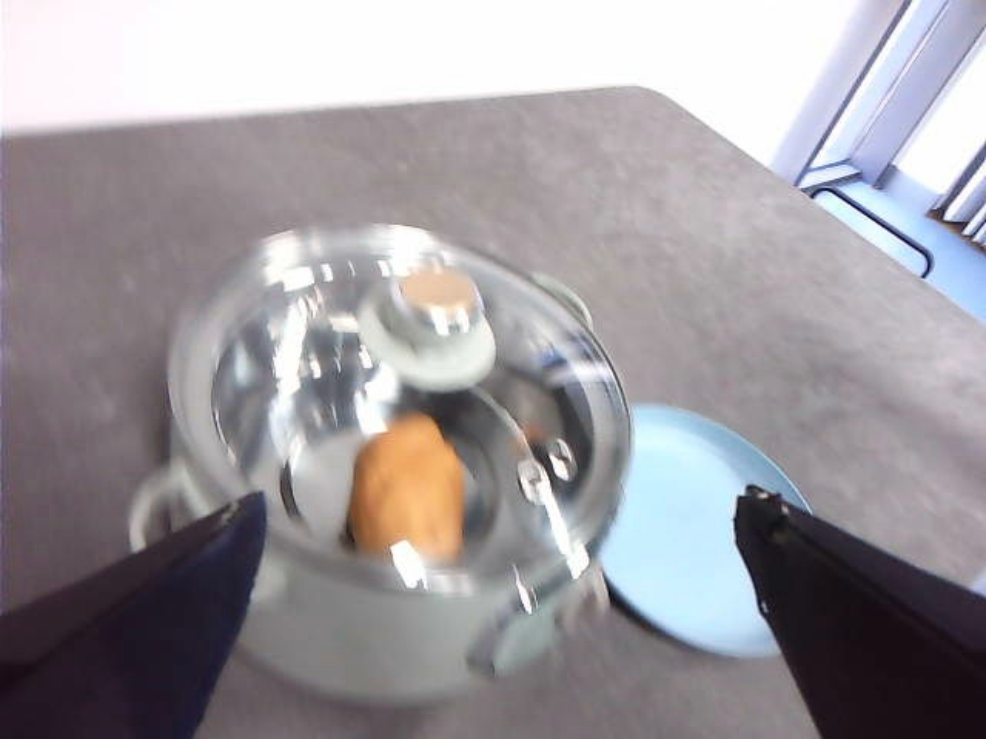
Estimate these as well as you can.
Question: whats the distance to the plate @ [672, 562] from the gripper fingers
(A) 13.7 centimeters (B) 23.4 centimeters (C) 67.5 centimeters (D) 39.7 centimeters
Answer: D

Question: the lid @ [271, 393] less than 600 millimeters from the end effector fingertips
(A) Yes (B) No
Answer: A

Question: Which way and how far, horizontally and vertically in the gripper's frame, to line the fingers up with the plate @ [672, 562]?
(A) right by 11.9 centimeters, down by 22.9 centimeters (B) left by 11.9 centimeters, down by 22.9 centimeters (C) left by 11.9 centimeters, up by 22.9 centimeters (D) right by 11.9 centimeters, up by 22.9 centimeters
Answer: A

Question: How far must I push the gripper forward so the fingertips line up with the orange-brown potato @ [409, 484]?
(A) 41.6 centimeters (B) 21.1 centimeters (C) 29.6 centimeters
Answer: B

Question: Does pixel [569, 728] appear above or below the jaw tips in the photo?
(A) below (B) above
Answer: A

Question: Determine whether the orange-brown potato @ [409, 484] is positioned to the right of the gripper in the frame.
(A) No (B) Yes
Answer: A

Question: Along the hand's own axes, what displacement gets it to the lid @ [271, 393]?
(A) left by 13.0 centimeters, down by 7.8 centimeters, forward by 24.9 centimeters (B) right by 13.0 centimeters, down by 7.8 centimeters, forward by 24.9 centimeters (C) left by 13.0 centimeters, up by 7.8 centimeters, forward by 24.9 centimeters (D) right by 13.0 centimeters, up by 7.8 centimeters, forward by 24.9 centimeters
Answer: A

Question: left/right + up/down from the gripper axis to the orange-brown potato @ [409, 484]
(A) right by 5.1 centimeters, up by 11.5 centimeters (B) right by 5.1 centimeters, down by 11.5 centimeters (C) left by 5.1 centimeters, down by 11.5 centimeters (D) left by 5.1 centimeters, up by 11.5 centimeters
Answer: C

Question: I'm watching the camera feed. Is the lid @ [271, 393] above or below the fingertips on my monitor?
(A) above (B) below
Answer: A

